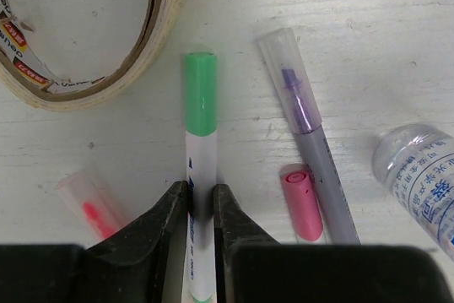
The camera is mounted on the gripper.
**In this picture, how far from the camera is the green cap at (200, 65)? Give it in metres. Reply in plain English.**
The estimated depth of the green cap at (200, 65) from the camera is 0.120 metres.

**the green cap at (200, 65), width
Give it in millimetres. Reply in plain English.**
A gripper closing on the green cap at (200, 65) needs an opening of about 12 millimetres.

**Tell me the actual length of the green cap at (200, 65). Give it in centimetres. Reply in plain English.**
The maximum extent of the green cap at (200, 65) is roughly 3.1 centimetres.

